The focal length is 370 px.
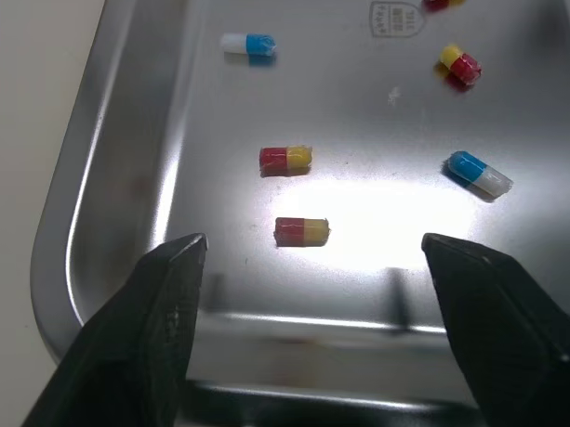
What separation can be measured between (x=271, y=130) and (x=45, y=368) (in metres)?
0.113

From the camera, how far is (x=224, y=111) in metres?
0.147

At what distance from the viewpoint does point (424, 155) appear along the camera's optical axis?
0.445 feet

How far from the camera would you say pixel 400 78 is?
148 millimetres

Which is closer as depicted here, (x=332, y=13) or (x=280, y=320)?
(x=280, y=320)

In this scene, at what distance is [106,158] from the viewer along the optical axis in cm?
12.0

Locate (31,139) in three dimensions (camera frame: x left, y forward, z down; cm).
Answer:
(10.5, 15.0, -3.1)

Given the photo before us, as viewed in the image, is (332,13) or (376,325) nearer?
(376,325)

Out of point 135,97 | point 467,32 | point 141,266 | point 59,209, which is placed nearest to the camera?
point 141,266

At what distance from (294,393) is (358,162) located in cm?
8.3

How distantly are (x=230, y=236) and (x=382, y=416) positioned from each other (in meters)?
0.073

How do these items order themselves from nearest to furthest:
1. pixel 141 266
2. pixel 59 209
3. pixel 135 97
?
pixel 141 266 → pixel 59 209 → pixel 135 97

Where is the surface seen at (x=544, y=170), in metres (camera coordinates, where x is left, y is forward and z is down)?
(-0.094, 0.130, -0.016)

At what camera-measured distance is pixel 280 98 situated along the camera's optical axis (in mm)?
148

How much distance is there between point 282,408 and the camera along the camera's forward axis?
8.6 cm

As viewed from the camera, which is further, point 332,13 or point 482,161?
point 332,13

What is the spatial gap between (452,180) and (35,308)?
0.457ft

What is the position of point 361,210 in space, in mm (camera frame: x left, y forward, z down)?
(-27, 130, -1)

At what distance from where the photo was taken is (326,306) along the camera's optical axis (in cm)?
11.9

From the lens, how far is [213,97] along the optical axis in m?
0.150

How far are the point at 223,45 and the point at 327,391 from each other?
0.454 feet

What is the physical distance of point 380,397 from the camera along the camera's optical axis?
0.279ft

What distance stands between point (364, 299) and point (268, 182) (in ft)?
0.176
